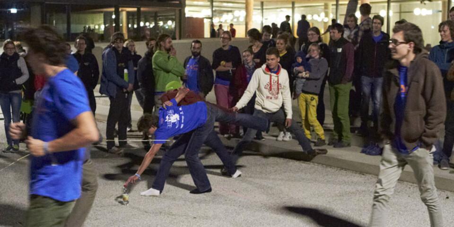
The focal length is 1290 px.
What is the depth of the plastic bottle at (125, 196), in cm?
1410.9
